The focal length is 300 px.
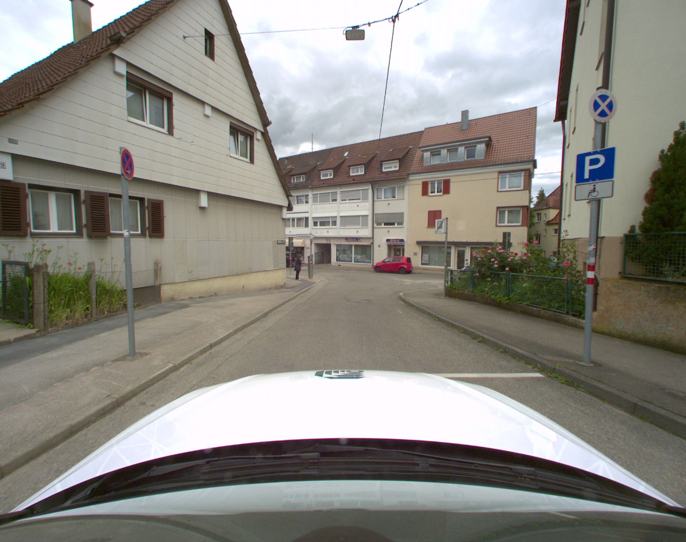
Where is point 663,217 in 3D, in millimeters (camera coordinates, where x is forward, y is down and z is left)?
(4837, -850, -5074)

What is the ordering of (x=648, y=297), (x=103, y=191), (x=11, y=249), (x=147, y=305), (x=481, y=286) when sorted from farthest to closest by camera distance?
(x=481, y=286) > (x=147, y=305) > (x=103, y=191) > (x=11, y=249) > (x=648, y=297)

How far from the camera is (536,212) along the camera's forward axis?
4003 centimetres

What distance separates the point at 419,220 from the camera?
29070 millimetres

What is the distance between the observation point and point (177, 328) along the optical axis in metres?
5.94

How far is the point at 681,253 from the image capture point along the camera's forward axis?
462 cm

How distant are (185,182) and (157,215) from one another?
1.27 metres

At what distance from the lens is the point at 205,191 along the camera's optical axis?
31.2 ft

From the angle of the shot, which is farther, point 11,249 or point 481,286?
point 481,286

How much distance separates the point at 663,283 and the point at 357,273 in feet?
73.4

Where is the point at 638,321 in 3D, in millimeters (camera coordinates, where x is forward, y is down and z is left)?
(5005, 796, -4780)

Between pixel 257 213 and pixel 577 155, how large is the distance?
1033 cm

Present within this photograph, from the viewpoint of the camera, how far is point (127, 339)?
505 centimetres

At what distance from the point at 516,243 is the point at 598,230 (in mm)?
21471

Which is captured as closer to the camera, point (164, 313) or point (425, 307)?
point (164, 313)

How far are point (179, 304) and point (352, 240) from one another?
25608 millimetres

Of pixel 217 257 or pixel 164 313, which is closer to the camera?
pixel 164 313

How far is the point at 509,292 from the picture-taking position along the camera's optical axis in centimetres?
855

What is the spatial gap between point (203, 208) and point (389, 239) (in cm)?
2308

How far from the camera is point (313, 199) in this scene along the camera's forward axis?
3524cm

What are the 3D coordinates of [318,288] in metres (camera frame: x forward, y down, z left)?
(15.79, 0.91, 1.33)

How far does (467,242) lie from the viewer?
2670 centimetres

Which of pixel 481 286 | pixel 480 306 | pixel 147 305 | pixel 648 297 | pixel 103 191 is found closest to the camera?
pixel 648 297
